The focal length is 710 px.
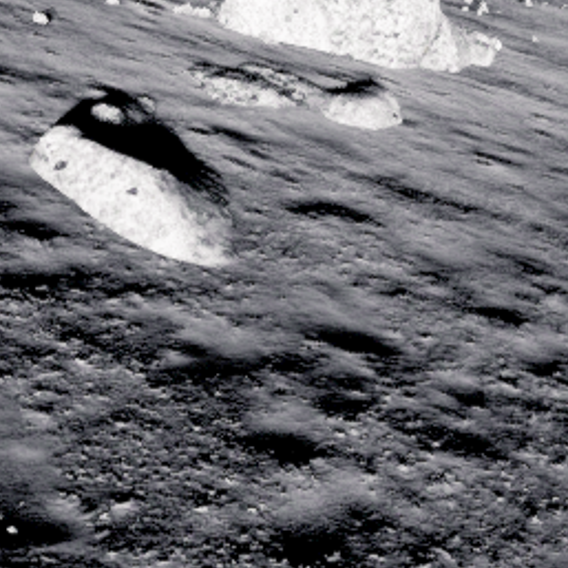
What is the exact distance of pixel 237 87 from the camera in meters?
13.4

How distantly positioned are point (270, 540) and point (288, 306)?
10.7ft

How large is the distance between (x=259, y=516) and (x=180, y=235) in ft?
13.1

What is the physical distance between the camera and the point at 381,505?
5.86 metres

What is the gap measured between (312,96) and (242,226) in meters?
5.81

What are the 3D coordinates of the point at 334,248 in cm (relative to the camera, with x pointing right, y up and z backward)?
(73, 48, -953)

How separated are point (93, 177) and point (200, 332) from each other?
282 centimetres

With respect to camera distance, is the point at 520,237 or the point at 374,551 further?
the point at 520,237

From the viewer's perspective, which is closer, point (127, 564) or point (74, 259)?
point (127, 564)

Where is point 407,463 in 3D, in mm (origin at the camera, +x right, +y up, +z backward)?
(1153, -1635, -6357)

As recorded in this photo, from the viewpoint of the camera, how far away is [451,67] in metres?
19.4

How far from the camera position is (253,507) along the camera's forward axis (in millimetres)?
5578

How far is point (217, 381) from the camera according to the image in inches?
269

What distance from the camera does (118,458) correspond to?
5774 mm

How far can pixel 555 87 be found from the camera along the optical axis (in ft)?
70.6

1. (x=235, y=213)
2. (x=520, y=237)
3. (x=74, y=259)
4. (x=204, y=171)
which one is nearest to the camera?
(x=74, y=259)

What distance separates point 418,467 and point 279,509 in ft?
4.76

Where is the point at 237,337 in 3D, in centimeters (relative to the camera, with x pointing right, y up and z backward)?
(-45, -56, -748)

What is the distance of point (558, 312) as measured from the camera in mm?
9408

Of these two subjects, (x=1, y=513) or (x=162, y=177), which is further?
(x=162, y=177)

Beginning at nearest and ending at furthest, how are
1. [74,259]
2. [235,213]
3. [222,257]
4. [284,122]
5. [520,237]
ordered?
[74,259] < [222,257] < [235,213] < [520,237] < [284,122]

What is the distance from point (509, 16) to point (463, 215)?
22070 mm

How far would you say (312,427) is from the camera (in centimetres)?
652
